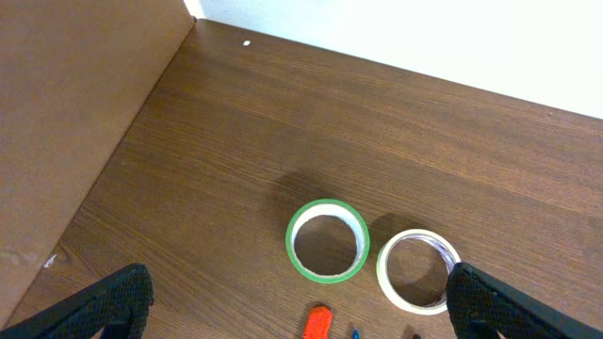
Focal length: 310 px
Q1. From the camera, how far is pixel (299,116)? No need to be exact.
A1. Approx. 45 centimeters.

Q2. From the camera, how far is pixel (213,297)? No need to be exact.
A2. Approx. 36 centimeters.

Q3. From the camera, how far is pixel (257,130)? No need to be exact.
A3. Approx. 44 centimeters.

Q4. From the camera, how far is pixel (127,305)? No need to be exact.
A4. Approx. 8 centimeters.

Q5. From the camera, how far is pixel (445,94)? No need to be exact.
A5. Approx. 45 centimeters.

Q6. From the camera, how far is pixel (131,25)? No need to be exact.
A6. Approx. 41 centimeters.

